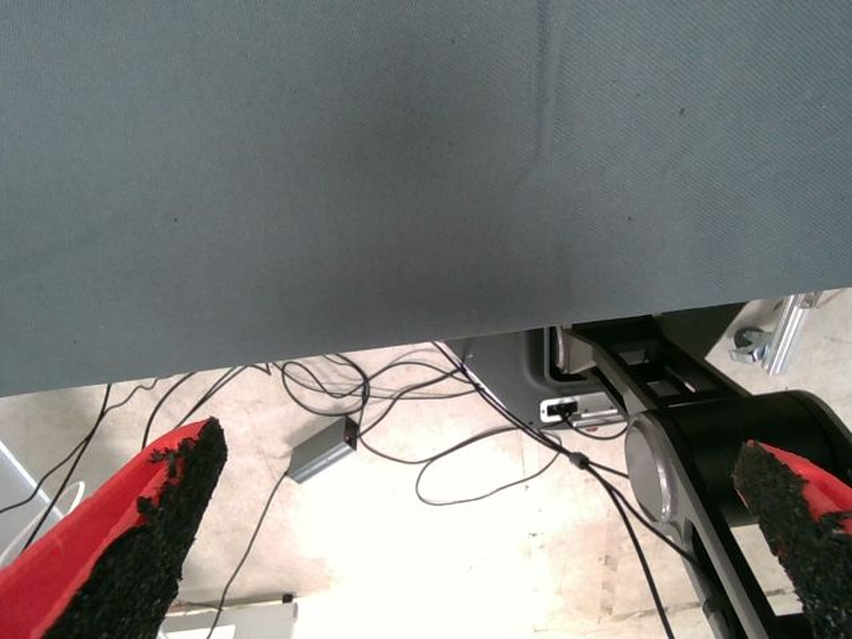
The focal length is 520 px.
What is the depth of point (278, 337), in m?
0.203
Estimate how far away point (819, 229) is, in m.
0.194
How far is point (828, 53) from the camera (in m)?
0.161
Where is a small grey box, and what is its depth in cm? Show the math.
Pixel: (336, 439)
Edges: (289, 469), (357, 428)
Size in the image = sqrt((357 - 289)^2 + (469 - 428)^2) = 79 px
True size ≈ 21.3 cm
Distance from the camera = focal length * true size / size in the image = 520 * 21.3 / 79 = 140.2 cm
